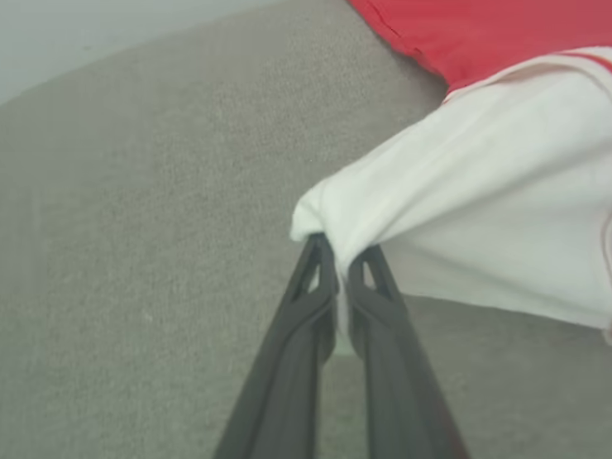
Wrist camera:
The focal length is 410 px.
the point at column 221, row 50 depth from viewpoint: 32.7 centimeters
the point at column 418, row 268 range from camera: 11.8 centimeters
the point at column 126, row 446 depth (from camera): 19.0 centimeters
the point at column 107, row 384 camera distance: 20.6 centimeters
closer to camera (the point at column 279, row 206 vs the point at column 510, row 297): the point at column 510, row 297
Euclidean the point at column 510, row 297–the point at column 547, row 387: 6.2 centimeters
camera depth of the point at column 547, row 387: 15.4 centimeters
